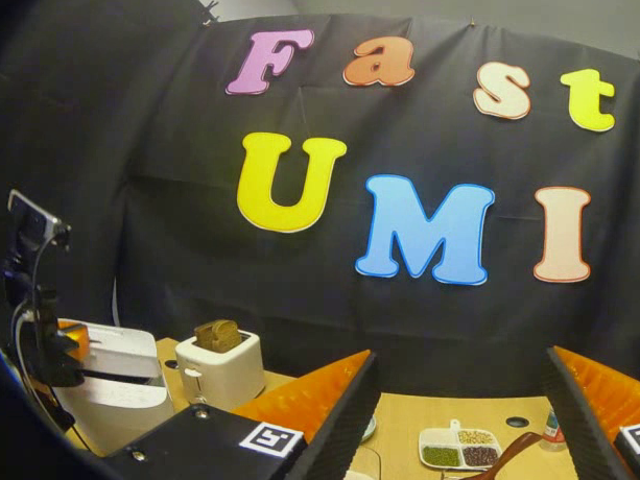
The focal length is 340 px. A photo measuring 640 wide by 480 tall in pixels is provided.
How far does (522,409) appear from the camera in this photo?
0.623m

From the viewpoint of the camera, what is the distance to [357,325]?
0.883 meters

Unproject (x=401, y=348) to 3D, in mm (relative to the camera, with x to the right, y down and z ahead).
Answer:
(195, 329, 841)

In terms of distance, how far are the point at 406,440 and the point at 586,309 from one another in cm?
62.6

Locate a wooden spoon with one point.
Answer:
[491,472]

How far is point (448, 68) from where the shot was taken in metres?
0.914

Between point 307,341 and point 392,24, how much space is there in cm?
123.1

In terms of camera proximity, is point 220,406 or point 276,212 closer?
point 220,406

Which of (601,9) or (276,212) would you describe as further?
(601,9)

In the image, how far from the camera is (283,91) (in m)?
1.002

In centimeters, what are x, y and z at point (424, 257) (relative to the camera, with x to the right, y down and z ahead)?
(26.8, 5.2, 84.1)

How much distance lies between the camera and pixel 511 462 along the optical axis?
42.8cm

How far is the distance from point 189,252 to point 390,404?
0.748 m

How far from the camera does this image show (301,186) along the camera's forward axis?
3.113ft

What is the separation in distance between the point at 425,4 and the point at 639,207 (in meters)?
2.283

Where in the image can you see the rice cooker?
(118, 401)

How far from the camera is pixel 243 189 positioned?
3.229ft

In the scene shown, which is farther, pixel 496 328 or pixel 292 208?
pixel 292 208

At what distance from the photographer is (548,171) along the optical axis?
2.518 ft
